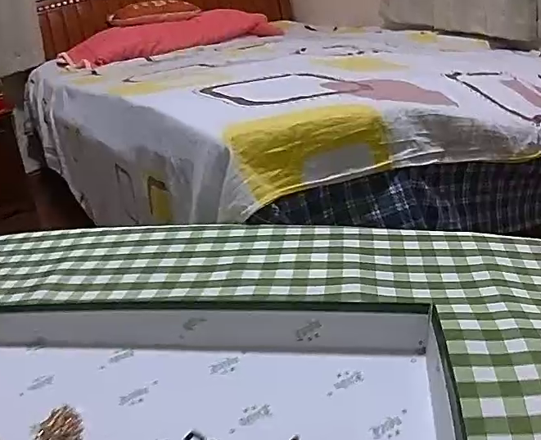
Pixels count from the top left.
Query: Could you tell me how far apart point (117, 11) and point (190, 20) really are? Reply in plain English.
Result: From point (117, 11) to point (190, 20) it is 18.7 inches.
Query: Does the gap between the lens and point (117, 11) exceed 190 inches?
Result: no
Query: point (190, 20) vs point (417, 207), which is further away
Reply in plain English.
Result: Between point (190, 20) and point (417, 207), the greater distance from the camera belongs to point (190, 20).
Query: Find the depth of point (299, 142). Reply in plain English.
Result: The range from the camera to point (299, 142) is 23.1 inches.
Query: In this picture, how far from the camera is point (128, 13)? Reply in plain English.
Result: Looking through the camera, point (128, 13) is about 85.3 inches away.
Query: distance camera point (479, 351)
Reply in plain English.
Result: Along the camera's viewing axis, point (479, 351) is 12.0 inches out.
